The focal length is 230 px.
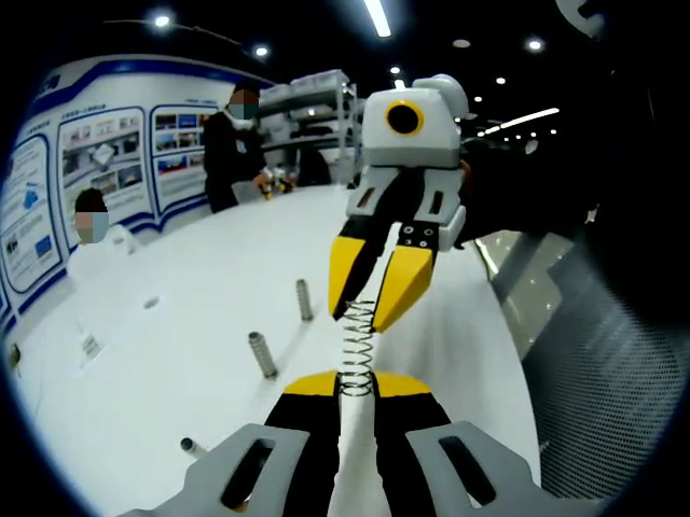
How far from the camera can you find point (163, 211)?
1605 millimetres

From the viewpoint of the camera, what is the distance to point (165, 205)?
63.55 inches

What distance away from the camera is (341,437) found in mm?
147

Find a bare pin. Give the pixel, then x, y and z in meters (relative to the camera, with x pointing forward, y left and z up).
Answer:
(305, 298), at (0.274, 0.055, -0.043)

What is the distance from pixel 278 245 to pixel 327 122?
362.0cm

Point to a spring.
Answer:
(356, 349)

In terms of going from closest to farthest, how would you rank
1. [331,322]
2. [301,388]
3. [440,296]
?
[301,388]
[331,322]
[440,296]

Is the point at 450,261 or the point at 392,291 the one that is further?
the point at 450,261

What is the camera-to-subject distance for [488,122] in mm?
3992

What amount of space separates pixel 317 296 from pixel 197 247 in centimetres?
49.7

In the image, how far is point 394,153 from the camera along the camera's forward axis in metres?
0.16

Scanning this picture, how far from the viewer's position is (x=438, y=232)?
125 millimetres

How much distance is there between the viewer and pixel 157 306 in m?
0.31

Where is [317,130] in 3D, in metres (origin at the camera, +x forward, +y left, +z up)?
(2.160, 0.357, 1.443)

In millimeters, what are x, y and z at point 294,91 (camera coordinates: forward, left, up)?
(1963, 621, 1934)

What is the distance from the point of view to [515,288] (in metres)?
0.31

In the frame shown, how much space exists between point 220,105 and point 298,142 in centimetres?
116.6

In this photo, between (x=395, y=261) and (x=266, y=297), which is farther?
(x=266, y=297)

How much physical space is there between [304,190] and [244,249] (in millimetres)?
1201
